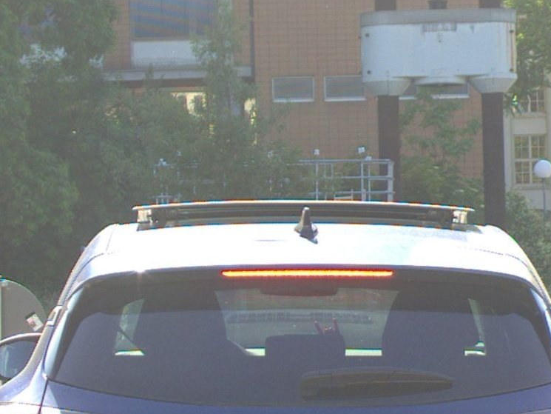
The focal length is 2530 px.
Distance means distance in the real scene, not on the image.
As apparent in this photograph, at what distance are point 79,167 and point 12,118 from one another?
2.34 metres

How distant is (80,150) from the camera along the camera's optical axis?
61.1 m

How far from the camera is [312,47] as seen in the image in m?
79.7

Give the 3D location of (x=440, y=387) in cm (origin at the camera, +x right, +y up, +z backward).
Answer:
(37, -40, -566)

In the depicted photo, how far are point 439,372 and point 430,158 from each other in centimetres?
5822

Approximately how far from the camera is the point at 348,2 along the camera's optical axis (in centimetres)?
7965

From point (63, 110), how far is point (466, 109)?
10.8 metres

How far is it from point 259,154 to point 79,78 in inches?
933

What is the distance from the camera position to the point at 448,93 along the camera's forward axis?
67301 millimetres

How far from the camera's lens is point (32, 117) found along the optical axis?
53.3 m

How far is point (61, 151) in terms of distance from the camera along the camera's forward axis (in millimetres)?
54861

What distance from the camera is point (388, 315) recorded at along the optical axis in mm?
5808

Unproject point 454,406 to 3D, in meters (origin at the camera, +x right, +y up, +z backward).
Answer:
(0.40, -0.44, -5.63)

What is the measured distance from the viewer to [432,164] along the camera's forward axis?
63751 millimetres

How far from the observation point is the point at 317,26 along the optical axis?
79.7 m

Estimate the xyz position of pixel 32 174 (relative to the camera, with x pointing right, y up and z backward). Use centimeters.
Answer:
(-513, 68, -5380)
